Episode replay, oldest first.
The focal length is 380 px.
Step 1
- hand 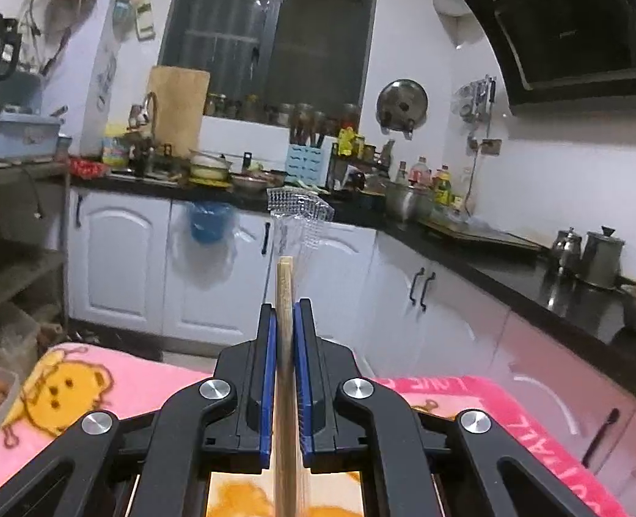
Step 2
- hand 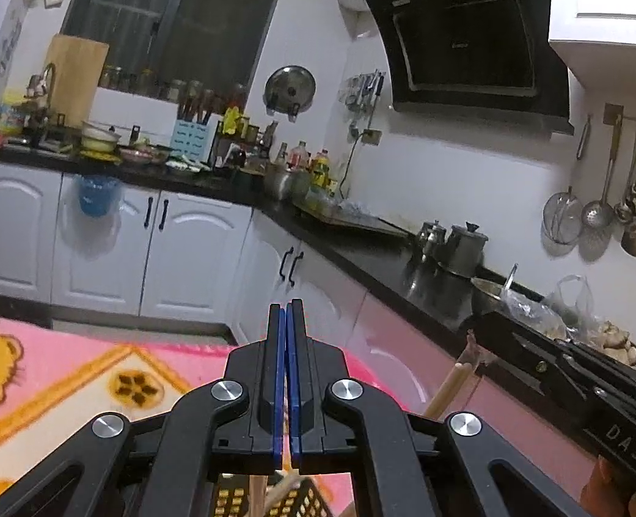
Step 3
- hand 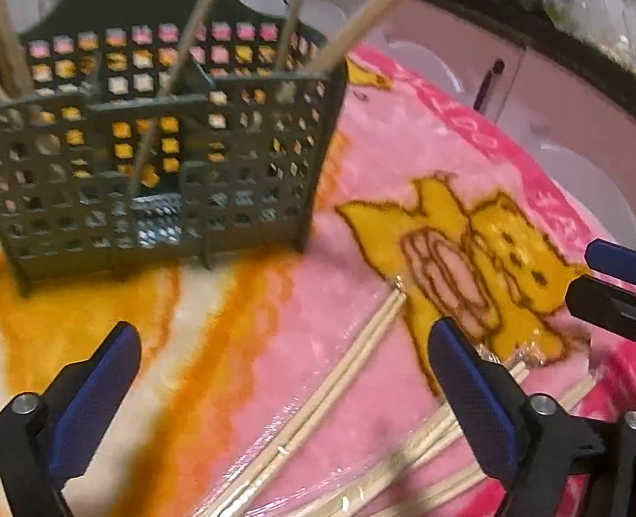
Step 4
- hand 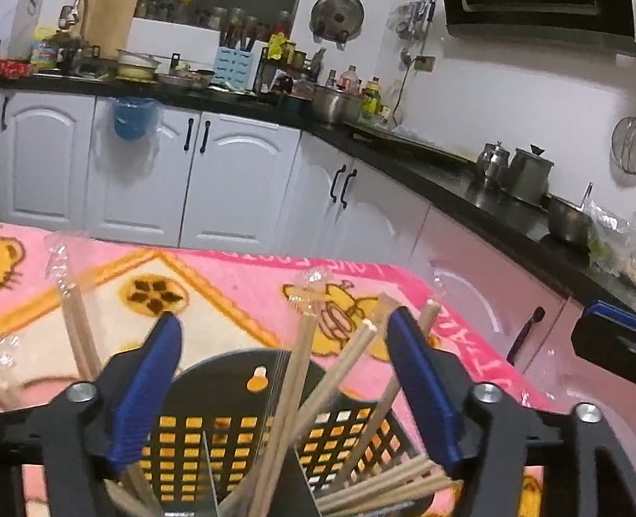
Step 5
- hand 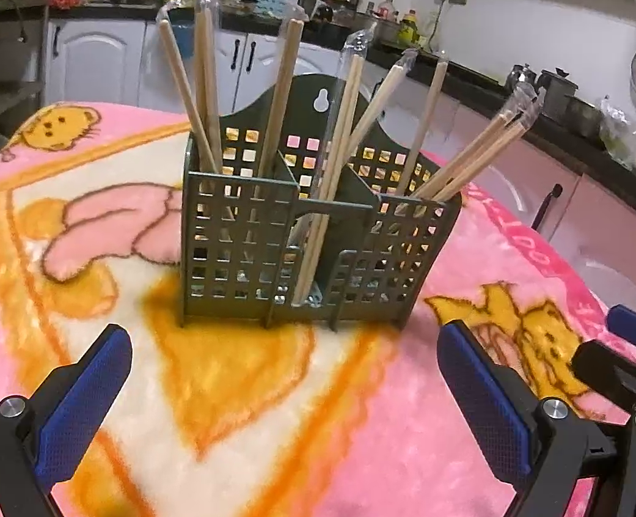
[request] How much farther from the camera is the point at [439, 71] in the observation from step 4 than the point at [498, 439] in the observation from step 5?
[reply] 1.447 m.
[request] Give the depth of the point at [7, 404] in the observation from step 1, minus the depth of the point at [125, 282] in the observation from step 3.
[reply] 0.559 m.
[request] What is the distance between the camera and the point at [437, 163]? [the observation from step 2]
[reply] 1.497 m.
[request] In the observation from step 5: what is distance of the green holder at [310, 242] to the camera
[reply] 0.243 m.
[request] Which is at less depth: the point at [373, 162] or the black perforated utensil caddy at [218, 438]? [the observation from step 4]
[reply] The black perforated utensil caddy at [218, 438].
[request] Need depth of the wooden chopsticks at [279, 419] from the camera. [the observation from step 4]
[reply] 0.183 m.
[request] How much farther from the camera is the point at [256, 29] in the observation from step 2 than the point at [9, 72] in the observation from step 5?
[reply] 0.879 m.
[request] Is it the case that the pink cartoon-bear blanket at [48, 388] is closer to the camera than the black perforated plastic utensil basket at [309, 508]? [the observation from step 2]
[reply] No.
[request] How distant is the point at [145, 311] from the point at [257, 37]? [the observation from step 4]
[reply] 1.768 m.
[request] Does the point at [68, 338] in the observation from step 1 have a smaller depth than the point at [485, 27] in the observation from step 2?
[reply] No.
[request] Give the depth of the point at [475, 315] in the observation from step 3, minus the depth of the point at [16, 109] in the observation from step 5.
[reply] -0.841 m.
